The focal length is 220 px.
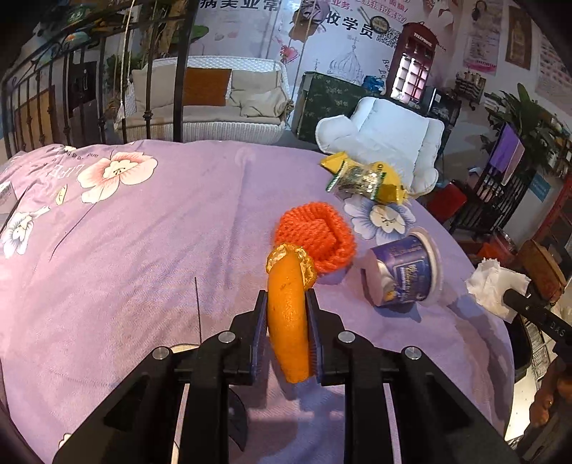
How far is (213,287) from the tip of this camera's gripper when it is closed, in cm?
8.5

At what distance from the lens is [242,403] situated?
11.9 cm

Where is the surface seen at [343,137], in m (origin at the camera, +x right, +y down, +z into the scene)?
(0.327, -0.599, 1.158)

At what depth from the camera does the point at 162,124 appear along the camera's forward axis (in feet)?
3.19

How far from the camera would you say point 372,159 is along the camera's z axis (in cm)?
108.1

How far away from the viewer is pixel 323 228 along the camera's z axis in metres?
0.21

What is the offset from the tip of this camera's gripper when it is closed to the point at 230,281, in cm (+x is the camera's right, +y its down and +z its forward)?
(-5.1, 0.3, 6.3)

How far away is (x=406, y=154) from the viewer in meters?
1.44

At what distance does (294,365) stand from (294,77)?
2.56m

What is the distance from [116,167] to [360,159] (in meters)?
1.12

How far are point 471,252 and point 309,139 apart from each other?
1912 mm

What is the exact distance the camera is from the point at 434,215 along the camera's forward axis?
4.992 ft

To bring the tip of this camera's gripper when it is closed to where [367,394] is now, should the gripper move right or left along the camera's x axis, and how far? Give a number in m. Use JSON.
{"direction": "right", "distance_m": 0.022}

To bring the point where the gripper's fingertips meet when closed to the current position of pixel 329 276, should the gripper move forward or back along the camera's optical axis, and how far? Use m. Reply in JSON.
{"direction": "forward", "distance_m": 0.096}

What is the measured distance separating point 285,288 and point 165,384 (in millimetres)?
73

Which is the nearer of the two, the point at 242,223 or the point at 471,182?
the point at 242,223

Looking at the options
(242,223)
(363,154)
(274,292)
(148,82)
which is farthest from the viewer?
(363,154)

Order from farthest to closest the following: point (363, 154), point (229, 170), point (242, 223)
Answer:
point (363, 154) > point (229, 170) > point (242, 223)

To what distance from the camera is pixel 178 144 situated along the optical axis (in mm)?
350

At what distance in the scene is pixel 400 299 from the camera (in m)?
0.19

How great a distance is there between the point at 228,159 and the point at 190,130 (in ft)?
3.20

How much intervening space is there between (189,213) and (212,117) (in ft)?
3.69

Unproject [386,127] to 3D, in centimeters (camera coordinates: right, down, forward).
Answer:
(81.1, -91.6, 149.0)

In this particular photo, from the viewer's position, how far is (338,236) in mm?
212

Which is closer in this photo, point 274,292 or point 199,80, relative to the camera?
point 274,292

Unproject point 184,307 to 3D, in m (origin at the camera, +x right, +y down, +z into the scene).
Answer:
(-0.086, 0.056, 0.164)

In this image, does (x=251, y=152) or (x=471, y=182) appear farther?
(x=471, y=182)
